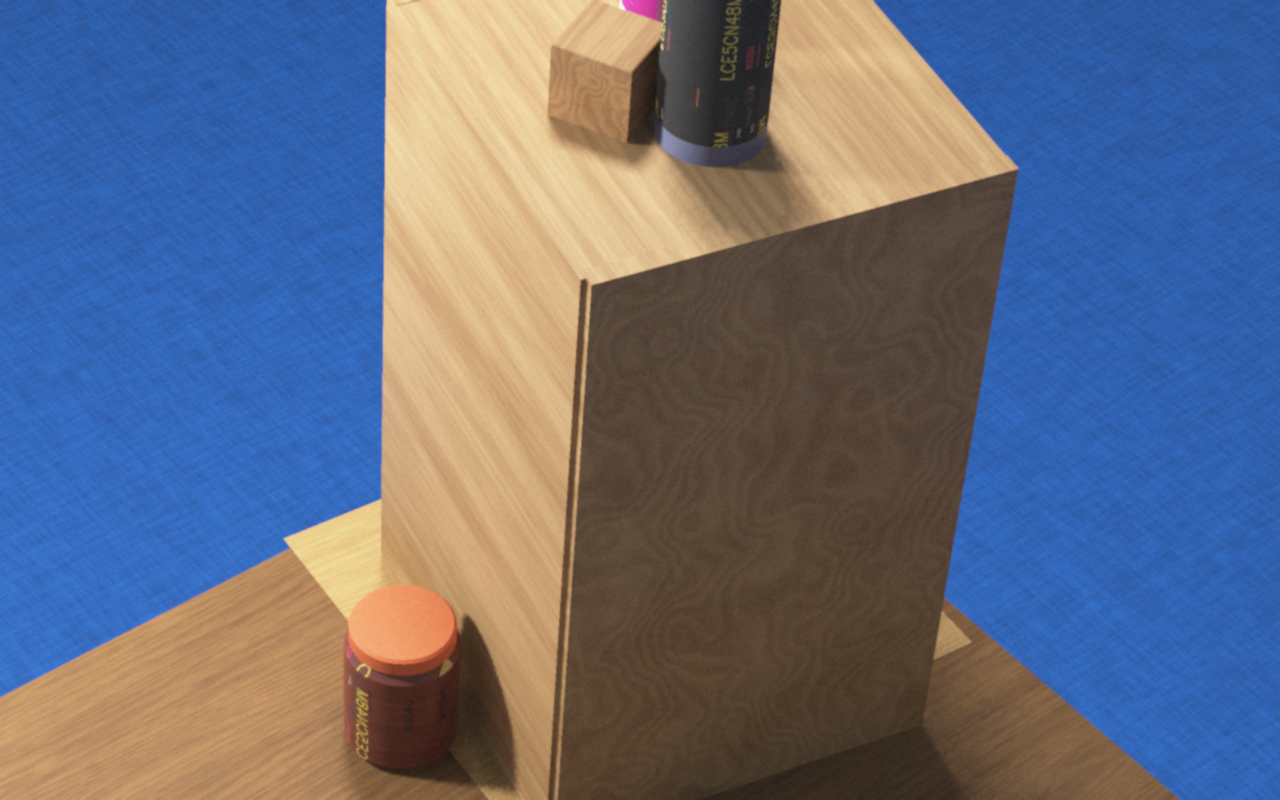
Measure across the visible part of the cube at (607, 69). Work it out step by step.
Real span ≈ 6.7 cm
Endpoints: (551, 50), (656, 87)
Apparent span = √((656 − 551)² + (87 − 50)²) = 111 px
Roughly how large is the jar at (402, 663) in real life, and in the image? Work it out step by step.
Real span ≈ 12.5 cm
Endpoints: (402, 585), (402, 768)
Apparent span = 768 − 585 = 183 px
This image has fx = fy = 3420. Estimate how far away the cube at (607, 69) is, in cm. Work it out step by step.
Depth = focal length × real span / apparent span = 3420 × 6.7 / 111 = 206.4 cm
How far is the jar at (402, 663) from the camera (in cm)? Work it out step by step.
Depth = focal length × real span / apparent span = 3420 × 12.5 / 183 = 233.6 cm
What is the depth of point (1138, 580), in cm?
369.7
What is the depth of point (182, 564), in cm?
362.9
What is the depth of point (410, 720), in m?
2.262
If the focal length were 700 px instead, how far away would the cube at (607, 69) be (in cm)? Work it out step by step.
Depth = focal length × real span / apparent span = 700 × 6.7 / 111 = 42.3 cm
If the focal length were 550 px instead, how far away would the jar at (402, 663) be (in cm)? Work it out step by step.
Depth = focal length × real span / apparent span = 550 × 12.5 / 183 = 37.6 cm
